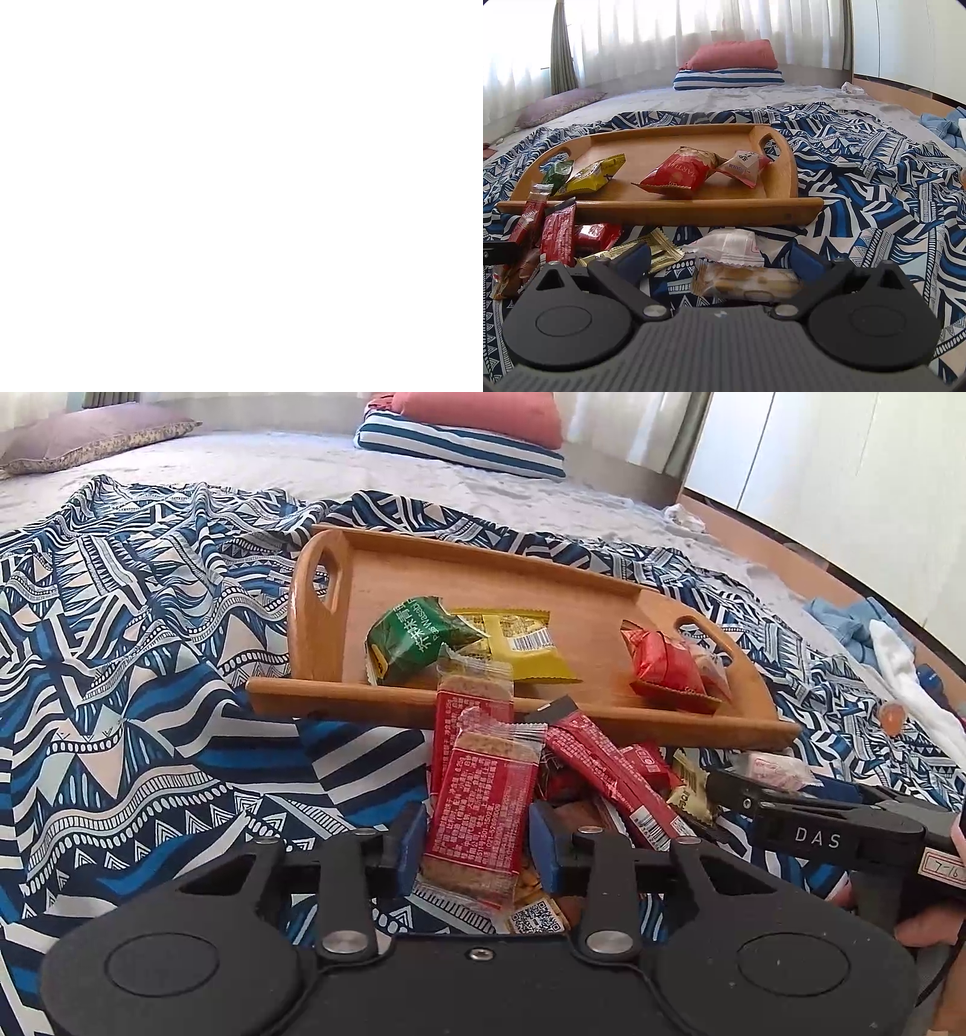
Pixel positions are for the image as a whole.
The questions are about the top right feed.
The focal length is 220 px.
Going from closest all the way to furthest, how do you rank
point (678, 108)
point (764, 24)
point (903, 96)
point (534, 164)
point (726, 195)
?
point (726, 195) < point (534, 164) < point (678, 108) < point (903, 96) < point (764, 24)

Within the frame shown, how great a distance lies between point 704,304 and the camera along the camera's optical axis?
11.2cm

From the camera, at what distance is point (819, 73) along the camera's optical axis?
1.397 m

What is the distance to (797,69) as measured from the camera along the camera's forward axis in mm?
1401

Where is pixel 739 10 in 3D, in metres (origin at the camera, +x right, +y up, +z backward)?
(0.126, 1.296, -1.214)

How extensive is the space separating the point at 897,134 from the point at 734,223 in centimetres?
49.7

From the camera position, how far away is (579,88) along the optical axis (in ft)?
4.719

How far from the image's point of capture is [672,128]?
0.381 m

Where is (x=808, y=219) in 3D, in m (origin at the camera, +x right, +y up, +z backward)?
(0.072, -0.023, -0.177)

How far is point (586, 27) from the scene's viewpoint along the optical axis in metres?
1.181

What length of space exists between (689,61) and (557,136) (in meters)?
1.014

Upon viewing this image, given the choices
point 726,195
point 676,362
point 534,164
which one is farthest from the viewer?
point 534,164

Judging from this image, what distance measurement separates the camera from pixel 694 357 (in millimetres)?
40

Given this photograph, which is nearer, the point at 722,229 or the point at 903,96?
the point at 722,229

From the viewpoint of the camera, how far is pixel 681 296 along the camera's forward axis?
0.407 feet

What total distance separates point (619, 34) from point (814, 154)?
5.778 ft

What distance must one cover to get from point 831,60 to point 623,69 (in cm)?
157.5

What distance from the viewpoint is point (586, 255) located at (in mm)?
148

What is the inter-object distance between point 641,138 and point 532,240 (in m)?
0.278

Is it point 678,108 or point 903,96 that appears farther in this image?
point 903,96

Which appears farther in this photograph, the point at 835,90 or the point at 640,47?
the point at 640,47

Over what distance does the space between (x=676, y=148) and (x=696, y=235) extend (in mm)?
197

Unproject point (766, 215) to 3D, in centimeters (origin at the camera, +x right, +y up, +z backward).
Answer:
(3.5, -1.8, -17.5)
